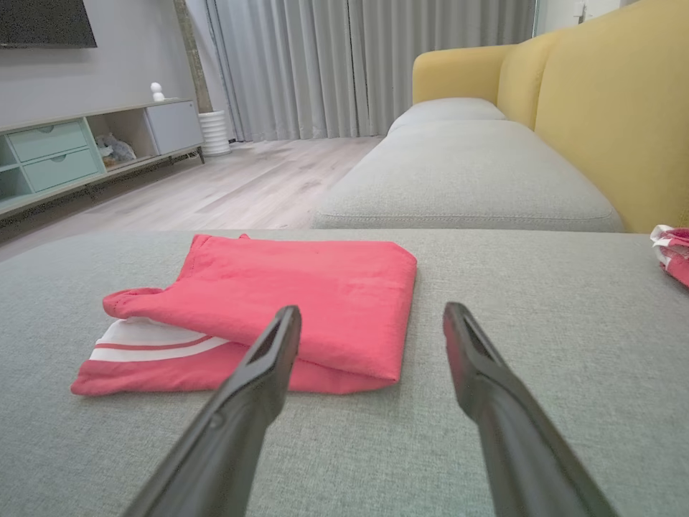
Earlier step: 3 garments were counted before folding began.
Prompt: So how far away from us is the low cabinet at column 15, row 159 in this picture, in m?
Response: It's roughly 1.75 m from the lens.

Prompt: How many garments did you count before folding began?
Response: 3 garments

Prompt: What is the Euclidean distance between the point at column 598, row 378 and the point at column 83, row 83, in m?
Response: 3.08 m or so.

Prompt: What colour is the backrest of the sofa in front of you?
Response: The sofa's backrest is yellow.

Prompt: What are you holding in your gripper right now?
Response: Nothing, the gripper is empty.

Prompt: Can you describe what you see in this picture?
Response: A folded piece of fabric lies on a cushioned surface in front of your gripper, with a sofa, a low cabinet and long curtains in the room behind.

Prompt: What is the range offset of the point at column 178, row 181 behind the point at column 598, row 378, in m?
Response: Close to 2.33 m.

